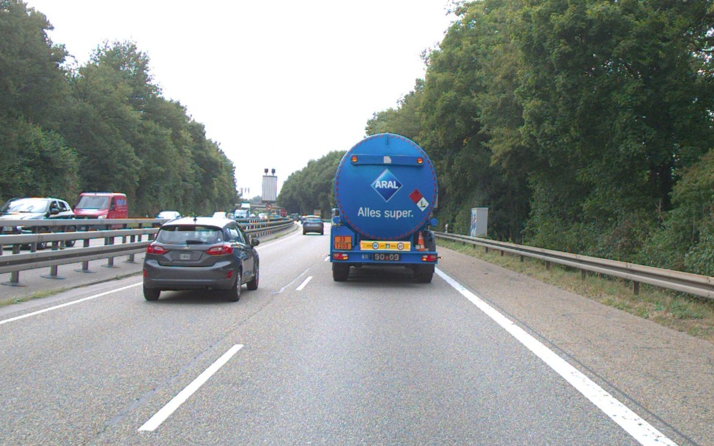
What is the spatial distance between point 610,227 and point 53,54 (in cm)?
4494

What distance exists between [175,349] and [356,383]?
287 cm

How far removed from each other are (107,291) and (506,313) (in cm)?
830

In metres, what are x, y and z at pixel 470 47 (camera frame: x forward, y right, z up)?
(46.30, 6.42, 9.44)

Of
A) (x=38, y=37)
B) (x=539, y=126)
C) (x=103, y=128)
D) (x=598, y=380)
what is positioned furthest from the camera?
(x=103, y=128)

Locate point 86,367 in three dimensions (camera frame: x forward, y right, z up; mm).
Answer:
(8505, -2720, -1391)

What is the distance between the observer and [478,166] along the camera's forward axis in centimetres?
4889

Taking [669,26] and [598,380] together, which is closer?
[598,380]

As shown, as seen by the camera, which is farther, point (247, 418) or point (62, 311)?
point (62, 311)

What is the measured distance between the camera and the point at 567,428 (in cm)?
608

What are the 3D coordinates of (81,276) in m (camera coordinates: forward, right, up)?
(19.57, -6.39, -1.19)

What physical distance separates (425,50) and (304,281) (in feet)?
147

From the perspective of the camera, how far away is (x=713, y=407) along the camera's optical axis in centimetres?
673

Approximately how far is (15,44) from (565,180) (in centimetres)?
3767

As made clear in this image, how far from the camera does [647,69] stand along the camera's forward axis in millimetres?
24751

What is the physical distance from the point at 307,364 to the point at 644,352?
403 cm

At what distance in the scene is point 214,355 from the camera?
925cm

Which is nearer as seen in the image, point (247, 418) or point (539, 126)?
point (247, 418)

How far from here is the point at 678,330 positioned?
38.4 ft

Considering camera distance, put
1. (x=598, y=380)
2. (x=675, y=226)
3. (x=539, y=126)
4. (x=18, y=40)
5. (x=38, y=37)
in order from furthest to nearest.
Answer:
(x=38, y=37) > (x=18, y=40) > (x=539, y=126) > (x=675, y=226) > (x=598, y=380)

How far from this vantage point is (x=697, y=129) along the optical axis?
79.5ft

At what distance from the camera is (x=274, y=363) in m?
8.71

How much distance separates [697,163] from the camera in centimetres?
2096
